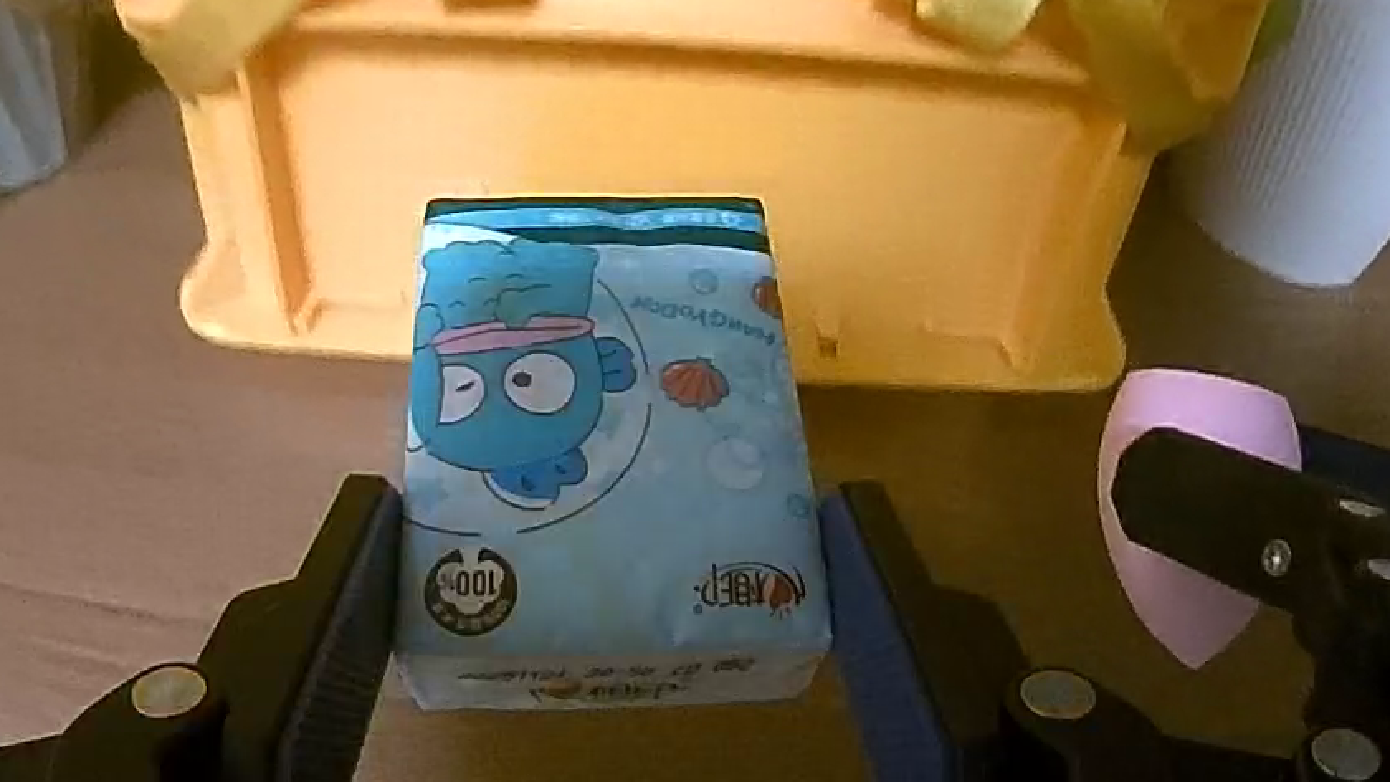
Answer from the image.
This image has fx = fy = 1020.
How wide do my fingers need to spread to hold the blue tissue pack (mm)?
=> ~48 mm
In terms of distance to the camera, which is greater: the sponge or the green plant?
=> the green plant
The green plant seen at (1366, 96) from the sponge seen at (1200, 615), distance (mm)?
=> ~253 mm
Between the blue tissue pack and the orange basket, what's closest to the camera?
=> the blue tissue pack
